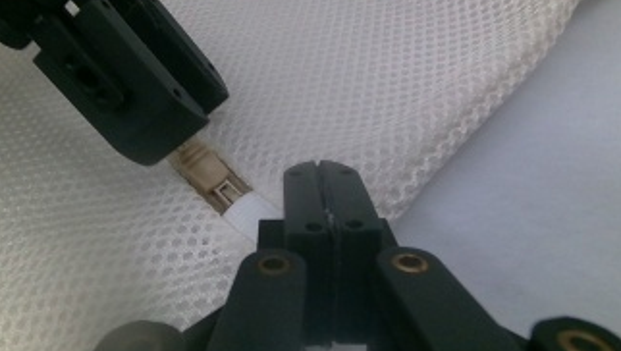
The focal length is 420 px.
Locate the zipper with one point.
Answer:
[251, 216]

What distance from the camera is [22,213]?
0.369 feet

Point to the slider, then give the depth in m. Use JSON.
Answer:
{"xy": [207, 174], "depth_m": 0.119}

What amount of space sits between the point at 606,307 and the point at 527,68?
0.250 ft

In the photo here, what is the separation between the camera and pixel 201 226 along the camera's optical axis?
0.11m

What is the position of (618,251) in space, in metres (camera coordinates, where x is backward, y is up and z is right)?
(-0.124, -0.021, 0.086)

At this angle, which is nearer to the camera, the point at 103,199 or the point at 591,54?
the point at 103,199

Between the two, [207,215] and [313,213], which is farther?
[207,215]

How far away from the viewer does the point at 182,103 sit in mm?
105

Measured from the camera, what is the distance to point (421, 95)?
13.9 centimetres

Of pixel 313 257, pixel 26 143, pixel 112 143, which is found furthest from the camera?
pixel 26 143

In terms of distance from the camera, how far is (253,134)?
0.446ft

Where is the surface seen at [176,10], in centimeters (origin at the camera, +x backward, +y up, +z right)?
(-19.2, 7.8, -6.3)

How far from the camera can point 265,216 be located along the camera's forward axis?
0.11 metres

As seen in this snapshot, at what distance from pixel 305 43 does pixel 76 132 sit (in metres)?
0.09

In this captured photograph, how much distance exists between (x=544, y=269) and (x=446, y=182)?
36 millimetres

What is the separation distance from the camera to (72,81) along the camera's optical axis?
0.329 feet

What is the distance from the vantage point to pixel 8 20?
0.10 m

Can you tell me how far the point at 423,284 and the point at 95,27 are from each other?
96mm
